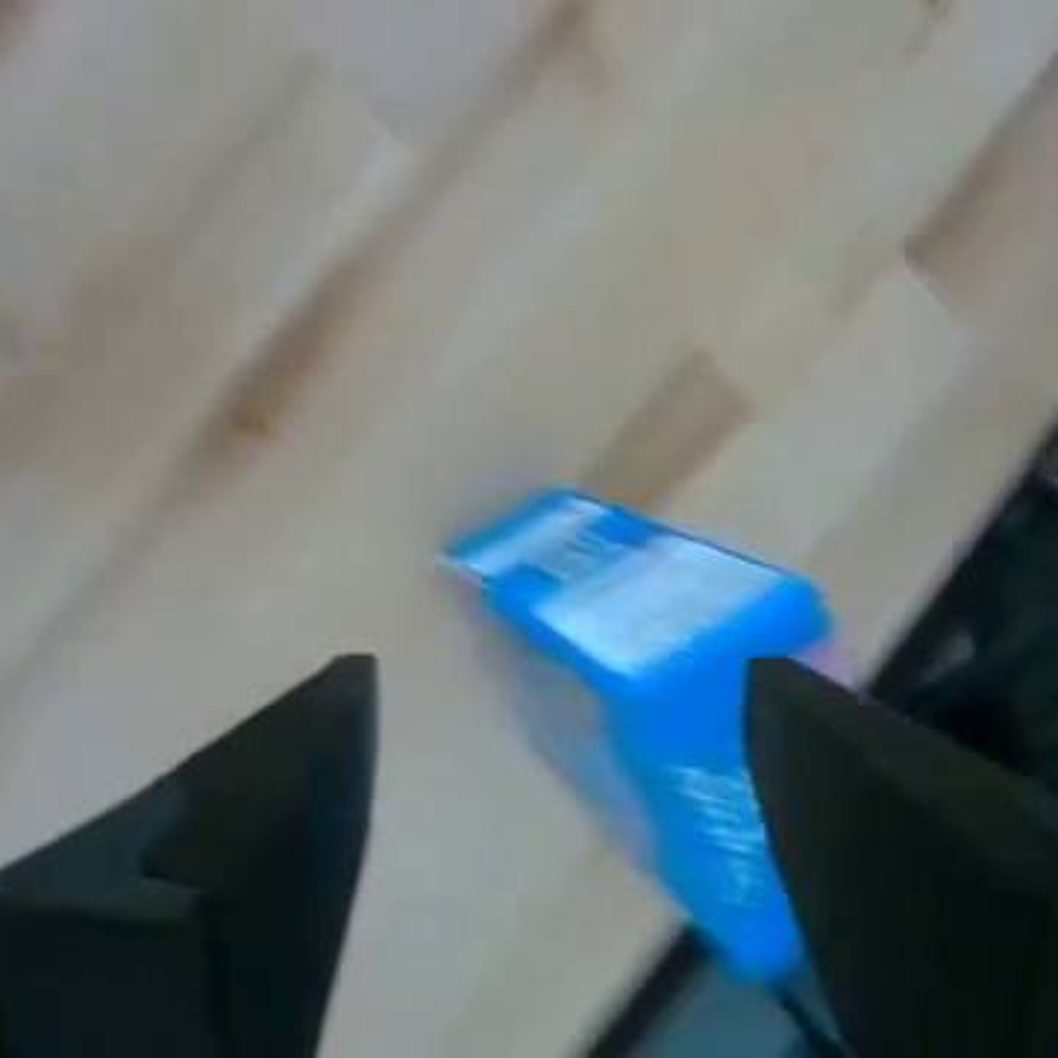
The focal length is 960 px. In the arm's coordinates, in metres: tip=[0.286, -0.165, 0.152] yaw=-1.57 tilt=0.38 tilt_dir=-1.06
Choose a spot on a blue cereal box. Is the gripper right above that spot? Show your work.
Blue cereal box: at (642, 603)
Going straight down, the gripper lands at: (329, 512)
Gap right in the image ≈ 0.046 m
Gap up in the image ≈ -0.008 m
Image right, in the arm's axes = (cos(yaw), sin(yaw)) = (cos(-1.57), sin(-1.57)) = (0.001, -1.000)
Image up, in the arm's axes = (-sin(yaw), cos(yaw)) = (1.000, 0.001)
Move = gap right × image right + gap up × image up = 0.046 × (0.001, -1.000) + (-0.008) × (1.000, 0.001) = (-0.008, -0.046) m
New position = tip + move = (0.286, -0.165) + (-0.008, -0.046) = (0.278, -0.211) m
Distance to move = √((-0.008)² + (-0.046)²) = 0.047 m
Lined up (within 0.02 m)? 0.047 ≥ 0.02, so no
